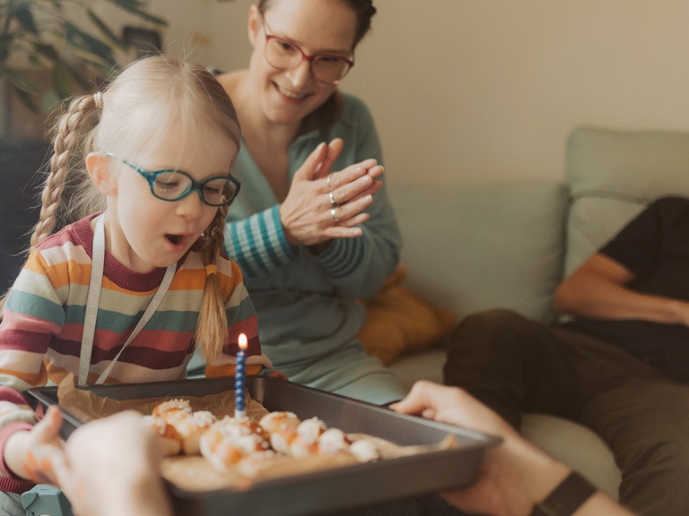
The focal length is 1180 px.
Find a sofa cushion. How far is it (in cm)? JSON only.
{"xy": [484, 245], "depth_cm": 240.2}
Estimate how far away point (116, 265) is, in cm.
147.3
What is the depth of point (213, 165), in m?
1.431
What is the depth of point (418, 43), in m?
2.757
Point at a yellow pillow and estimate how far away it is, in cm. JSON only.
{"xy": [402, 321], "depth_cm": 224.5}
